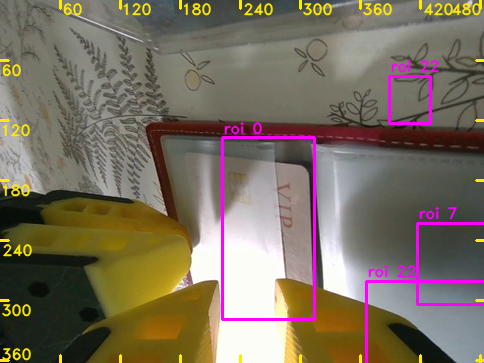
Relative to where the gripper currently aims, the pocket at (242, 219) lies 0.002 metres to the left and 0.011 metres up.
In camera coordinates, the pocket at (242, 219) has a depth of 0.112 metres.
